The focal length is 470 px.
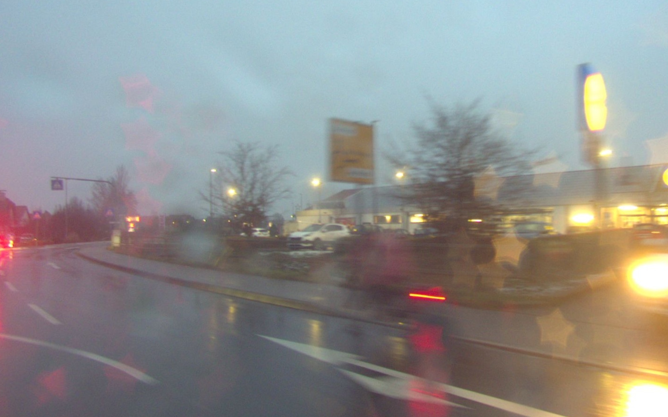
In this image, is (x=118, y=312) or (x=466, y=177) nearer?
(x=466, y=177)

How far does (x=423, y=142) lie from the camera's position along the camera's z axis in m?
17.6

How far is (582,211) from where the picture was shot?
42.6 metres

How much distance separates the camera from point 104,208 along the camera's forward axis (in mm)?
41988

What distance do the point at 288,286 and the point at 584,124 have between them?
9.82 metres

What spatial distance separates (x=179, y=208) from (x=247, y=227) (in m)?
45.0

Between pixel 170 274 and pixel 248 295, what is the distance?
22.6 ft

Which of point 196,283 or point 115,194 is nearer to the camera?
point 196,283

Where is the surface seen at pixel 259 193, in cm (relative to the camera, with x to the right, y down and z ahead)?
(-502, -102, 3214)

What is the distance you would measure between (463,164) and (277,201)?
52.9 feet

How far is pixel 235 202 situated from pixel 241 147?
135 inches

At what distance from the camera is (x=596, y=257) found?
1034 centimetres

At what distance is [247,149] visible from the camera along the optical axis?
30652mm

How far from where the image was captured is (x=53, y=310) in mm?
9357

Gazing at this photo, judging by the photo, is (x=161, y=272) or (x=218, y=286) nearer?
(x=218, y=286)

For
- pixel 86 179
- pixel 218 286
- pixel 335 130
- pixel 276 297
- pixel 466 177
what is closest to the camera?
pixel 276 297

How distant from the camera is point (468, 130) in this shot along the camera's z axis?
16.1 meters

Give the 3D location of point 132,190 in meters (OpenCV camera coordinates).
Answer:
(-17.93, -1.57, 42.61)

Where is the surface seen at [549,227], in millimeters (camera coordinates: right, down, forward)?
(4221, 353, 8952)

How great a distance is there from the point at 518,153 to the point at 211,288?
1082 centimetres

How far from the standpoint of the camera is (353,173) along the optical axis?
11.5 meters

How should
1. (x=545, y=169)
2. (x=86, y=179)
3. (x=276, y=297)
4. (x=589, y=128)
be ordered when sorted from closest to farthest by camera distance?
(x=276, y=297) → (x=589, y=128) → (x=545, y=169) → (x=86, y=179)

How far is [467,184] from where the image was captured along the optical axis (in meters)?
16.8
